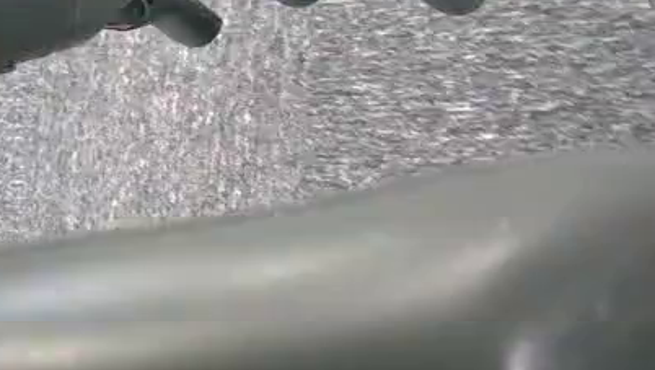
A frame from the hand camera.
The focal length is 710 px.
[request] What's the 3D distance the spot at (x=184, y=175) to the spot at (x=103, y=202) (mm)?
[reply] 99mm.
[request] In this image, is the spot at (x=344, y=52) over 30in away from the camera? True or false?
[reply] False.
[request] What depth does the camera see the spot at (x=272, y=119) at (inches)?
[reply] 22.8in.
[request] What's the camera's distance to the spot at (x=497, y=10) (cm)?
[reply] 50.5cm.
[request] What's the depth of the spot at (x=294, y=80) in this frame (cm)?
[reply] 57.6cm.
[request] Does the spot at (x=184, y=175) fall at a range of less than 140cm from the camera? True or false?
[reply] True.
